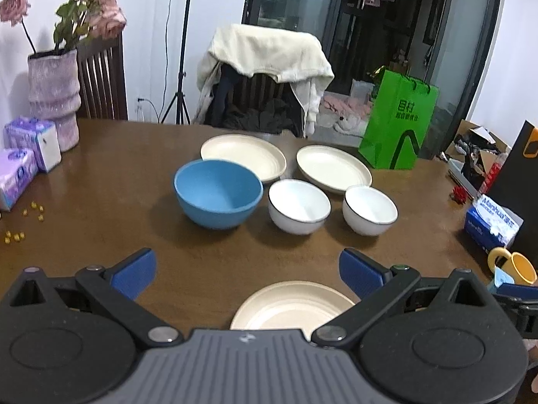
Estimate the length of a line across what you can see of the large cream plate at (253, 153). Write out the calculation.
True span ≈ 19.8 cm
Edges: (208, 139), (285, 169)
Span in pixels = √((285 − 208)² + (169 − 139)²) = 83 px
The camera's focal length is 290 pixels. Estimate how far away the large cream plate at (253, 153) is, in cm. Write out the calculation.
Distance = focal length × true span ÷ span in pixels = 290 × 19.8 ÷ 83 = 69.2 cm
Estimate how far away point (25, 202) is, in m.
0.444
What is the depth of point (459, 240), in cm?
55.7
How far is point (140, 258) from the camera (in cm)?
11.9
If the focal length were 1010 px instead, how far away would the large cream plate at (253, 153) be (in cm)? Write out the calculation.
Distance = focal length × true span ÷ span in pixels = 1010 × 19.8 ÷ 83 = 240.9 cm
